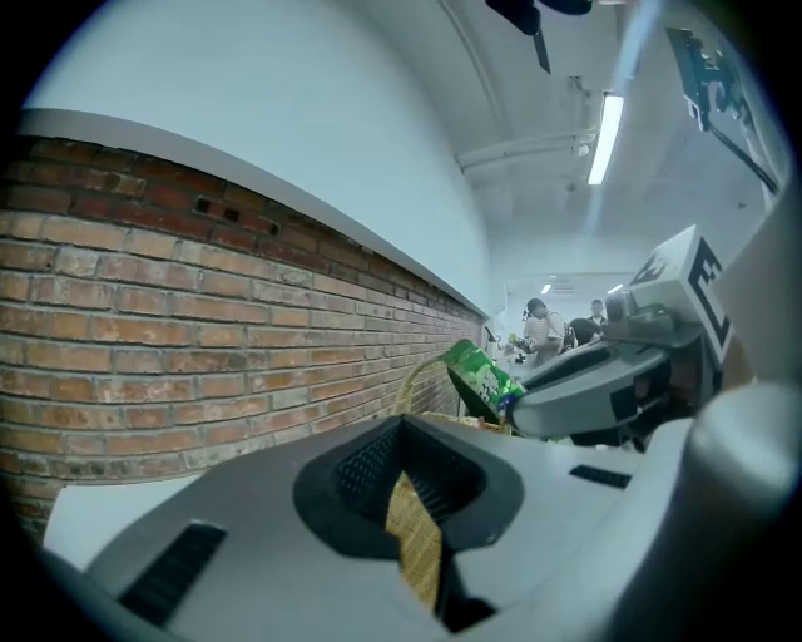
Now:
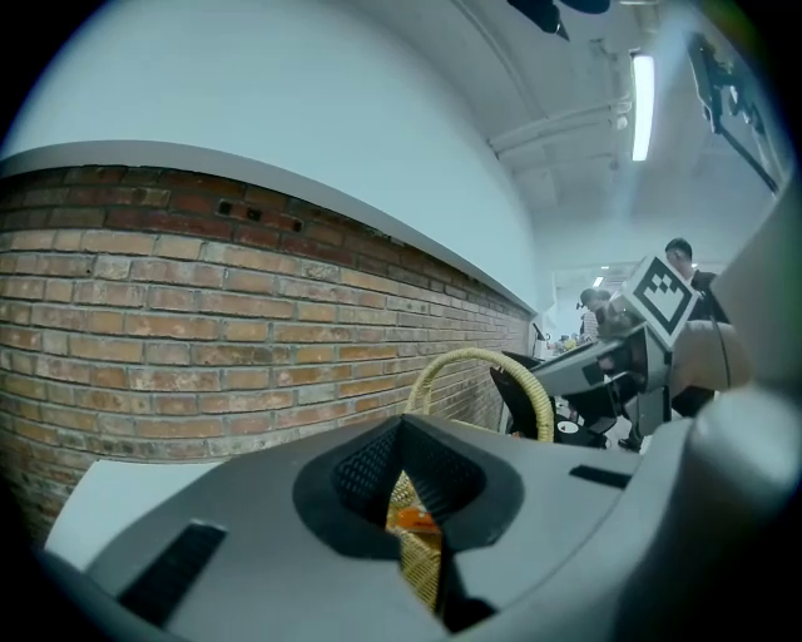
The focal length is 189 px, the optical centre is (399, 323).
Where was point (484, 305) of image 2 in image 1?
[442, 310]
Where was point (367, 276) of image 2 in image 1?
[338, 282]
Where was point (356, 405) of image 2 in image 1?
[328, 408]
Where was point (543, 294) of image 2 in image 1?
[495, 299]
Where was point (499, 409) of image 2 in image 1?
[456, 406]
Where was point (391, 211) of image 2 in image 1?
[366, 222]
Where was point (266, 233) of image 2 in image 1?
[243, 235]
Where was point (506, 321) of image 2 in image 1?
[461, 325]
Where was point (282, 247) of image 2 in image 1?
[258, 250]
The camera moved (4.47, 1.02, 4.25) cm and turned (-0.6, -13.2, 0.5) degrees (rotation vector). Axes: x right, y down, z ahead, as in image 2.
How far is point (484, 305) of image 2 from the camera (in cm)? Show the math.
Match in image 1: (442, 310)
Lens distortion: small
Corrected for the turn = (442, 310) rotated by (0.6, 13.2, -0.5) degrees = (491, 306)
Shift in x = 491 - 484 = 7 px, too small to triangulate
Depth ≈ 128.9 cm
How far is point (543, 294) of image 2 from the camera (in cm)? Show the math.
Match in image 1: (495, 299)
Lens distortion: too large to triangulate
Depth ≈ 254.5 cm
